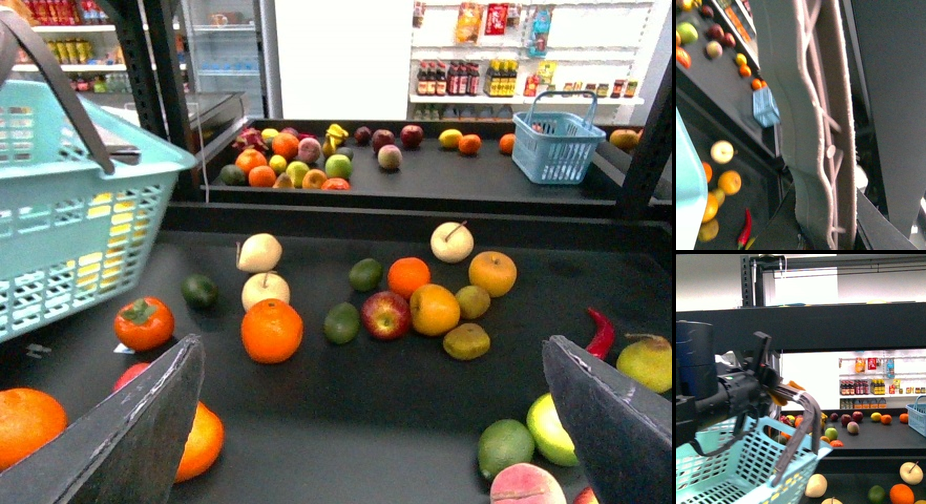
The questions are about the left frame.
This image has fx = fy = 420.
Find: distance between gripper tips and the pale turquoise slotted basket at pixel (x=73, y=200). ~40.4 cm.
